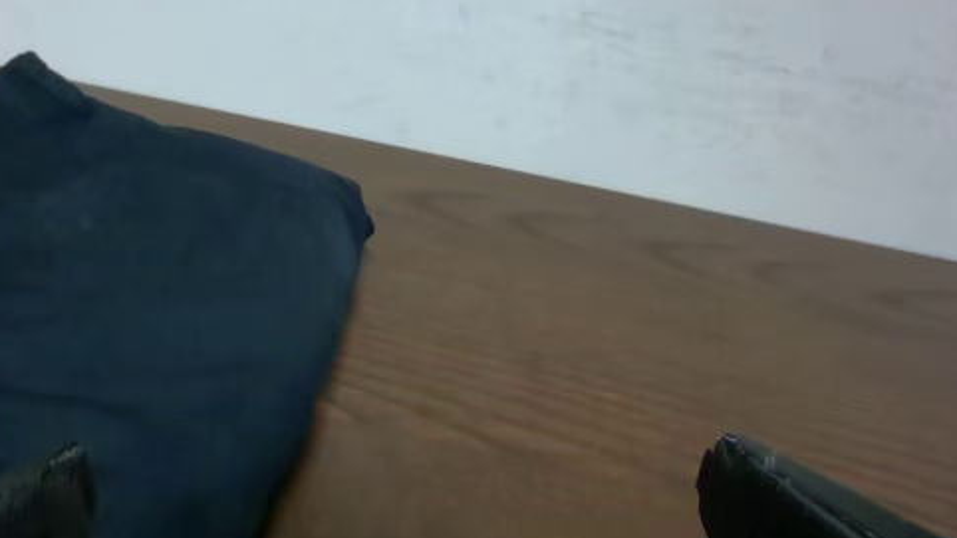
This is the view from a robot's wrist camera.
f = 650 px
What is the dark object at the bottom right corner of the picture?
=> A gripper finger
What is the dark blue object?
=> A piece of fabric
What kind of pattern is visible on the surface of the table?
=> Wood grain
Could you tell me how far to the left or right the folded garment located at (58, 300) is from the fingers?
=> left 14 cm
